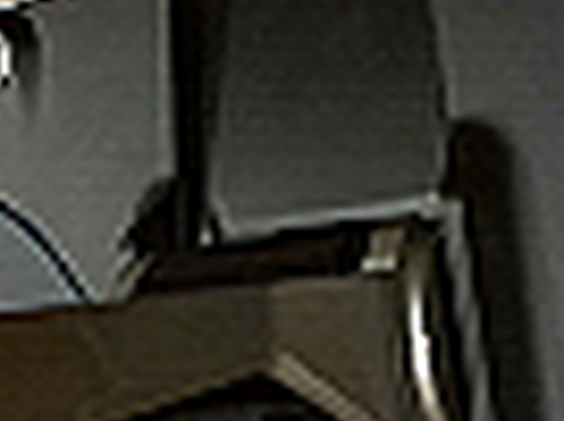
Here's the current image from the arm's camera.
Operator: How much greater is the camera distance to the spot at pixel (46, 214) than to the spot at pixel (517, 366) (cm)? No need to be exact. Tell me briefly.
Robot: Approximately 18 centimetres.
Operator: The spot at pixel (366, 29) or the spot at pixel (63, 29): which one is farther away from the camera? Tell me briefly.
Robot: Looks like the spot at pixel (63, 29).
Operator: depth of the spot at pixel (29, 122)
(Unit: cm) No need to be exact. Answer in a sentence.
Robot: It's roughly 60 centimetres from the lens.
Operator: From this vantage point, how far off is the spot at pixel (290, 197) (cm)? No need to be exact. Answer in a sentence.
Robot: It's about 52 centimetres away.
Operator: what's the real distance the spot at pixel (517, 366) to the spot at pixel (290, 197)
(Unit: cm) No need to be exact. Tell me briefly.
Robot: About 20 centimetres apart.
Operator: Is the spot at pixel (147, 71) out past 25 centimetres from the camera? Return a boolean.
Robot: true
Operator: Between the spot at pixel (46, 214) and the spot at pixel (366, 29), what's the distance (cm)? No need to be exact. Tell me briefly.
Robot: approx 27 centimetres
